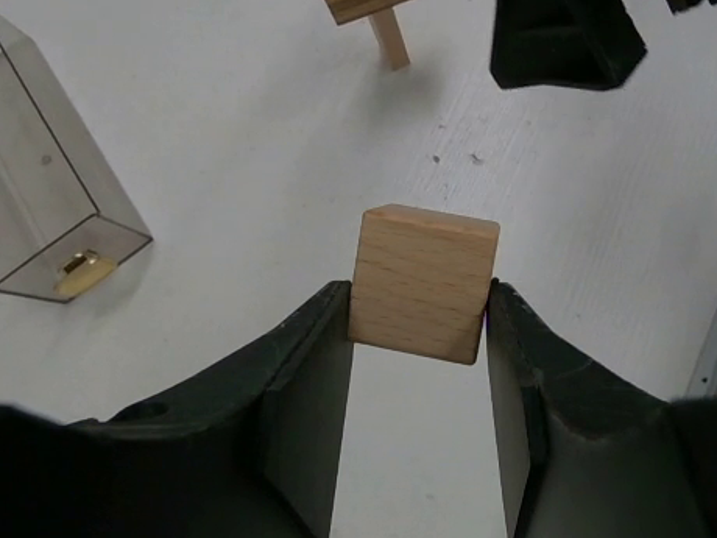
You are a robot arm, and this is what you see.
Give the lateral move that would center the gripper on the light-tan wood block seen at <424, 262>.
right: 2 millimeters
